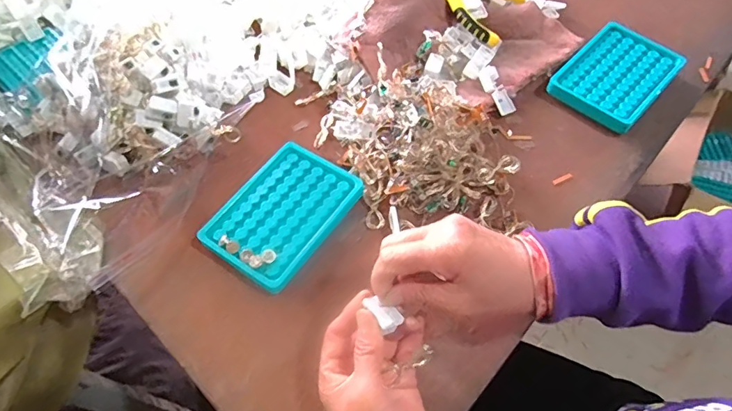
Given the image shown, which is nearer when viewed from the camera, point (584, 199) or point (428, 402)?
point (428, 402)

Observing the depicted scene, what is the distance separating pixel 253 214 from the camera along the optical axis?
0.440 m

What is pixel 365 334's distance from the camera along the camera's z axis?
0.318 m

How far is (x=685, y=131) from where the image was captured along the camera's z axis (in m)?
1.162

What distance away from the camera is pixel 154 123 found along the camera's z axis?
1.568ft

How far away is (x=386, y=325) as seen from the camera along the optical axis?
0.318 metres

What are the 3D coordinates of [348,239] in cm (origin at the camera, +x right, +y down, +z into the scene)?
(-1.6, 3.2, 43.5)

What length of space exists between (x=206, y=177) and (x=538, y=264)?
1.116 ft

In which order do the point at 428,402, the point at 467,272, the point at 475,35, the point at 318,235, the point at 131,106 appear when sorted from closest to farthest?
the point at 467,272 < the point at 428,402 < the point at 318,235 < the point at 131,106 < the point at 475,35

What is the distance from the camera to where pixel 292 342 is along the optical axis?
0.386 metres

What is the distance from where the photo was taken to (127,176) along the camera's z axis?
1.611 feet

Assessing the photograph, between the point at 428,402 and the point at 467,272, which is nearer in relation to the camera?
the point at 467,272

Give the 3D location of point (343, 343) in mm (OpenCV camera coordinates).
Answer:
(-16, 99, 338)

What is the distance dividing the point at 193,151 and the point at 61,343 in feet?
0.761

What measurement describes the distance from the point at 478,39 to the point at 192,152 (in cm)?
34.8

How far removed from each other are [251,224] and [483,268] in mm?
228

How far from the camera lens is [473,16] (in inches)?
21.31

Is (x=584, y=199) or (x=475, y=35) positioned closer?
(x=584, y=199)

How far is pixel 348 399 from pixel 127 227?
283 mm

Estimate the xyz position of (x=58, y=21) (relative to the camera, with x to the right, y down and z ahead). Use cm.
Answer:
(-39.7, -23.9, 61.4)

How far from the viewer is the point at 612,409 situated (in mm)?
525

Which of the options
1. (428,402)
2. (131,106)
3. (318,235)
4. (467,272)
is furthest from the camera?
(131,106)

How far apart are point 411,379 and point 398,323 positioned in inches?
2.23
